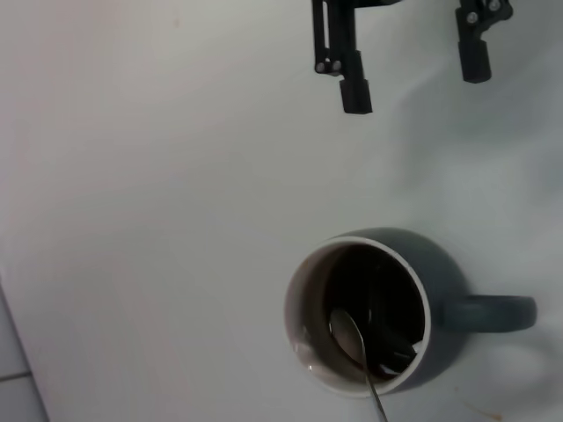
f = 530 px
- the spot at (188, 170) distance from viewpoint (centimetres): 43.1
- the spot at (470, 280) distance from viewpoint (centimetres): 32.0
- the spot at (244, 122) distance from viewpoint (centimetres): 40.8
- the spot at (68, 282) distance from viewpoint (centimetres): 48.9
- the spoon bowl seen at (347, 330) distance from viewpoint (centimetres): 33.0
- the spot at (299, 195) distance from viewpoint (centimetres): 38.0
